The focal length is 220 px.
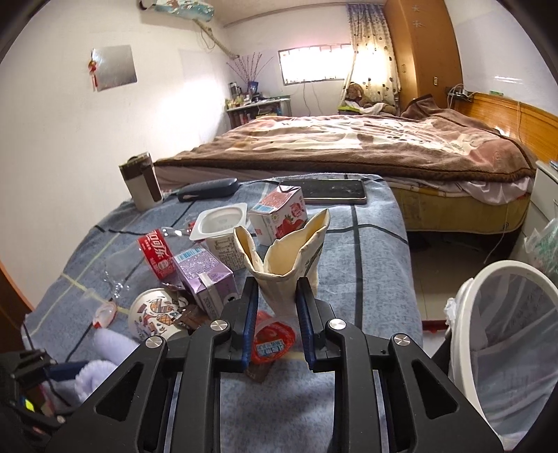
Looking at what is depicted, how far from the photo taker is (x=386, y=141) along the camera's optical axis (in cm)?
81.3

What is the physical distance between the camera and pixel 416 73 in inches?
48.13

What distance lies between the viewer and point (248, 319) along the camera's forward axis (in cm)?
8.6

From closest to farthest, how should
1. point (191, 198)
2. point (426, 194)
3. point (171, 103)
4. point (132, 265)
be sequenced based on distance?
point (132, 265) → point (191, 198) → point (426, 194) → point (171, 103)

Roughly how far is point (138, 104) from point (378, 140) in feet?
5.51

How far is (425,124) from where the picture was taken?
118.2 cm

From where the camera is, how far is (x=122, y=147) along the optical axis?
118.7 centimetres

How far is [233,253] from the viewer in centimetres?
23.6

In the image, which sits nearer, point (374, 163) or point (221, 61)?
point (374, 163)

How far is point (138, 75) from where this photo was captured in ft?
3.68

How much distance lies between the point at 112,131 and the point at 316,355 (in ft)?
5.55

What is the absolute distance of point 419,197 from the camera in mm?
589

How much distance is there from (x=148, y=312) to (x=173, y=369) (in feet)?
0.43

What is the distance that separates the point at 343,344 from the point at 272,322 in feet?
0.28

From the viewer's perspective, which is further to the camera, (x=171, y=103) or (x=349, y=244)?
(x=171, y=103)

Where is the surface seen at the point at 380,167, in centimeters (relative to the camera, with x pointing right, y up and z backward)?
(34.7, 20.8, -61.5)

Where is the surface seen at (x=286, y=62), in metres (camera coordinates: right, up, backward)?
(0.177, 2.196, -2.144)
